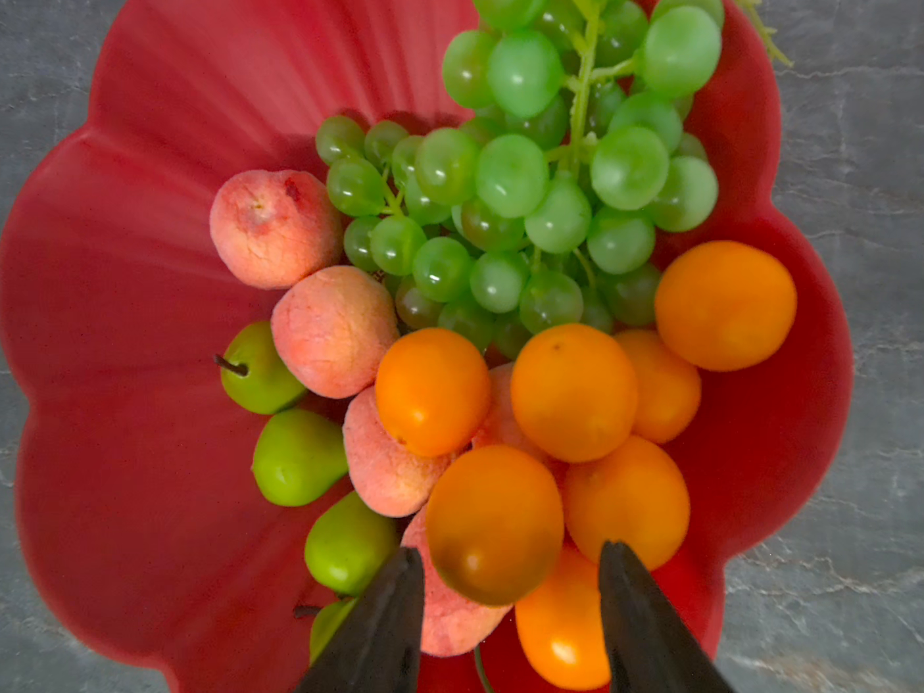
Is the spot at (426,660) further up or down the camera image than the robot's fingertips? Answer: down
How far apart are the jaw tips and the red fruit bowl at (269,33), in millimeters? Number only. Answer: 177
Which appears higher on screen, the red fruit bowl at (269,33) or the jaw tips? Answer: the red fruit bowl at (269,33)
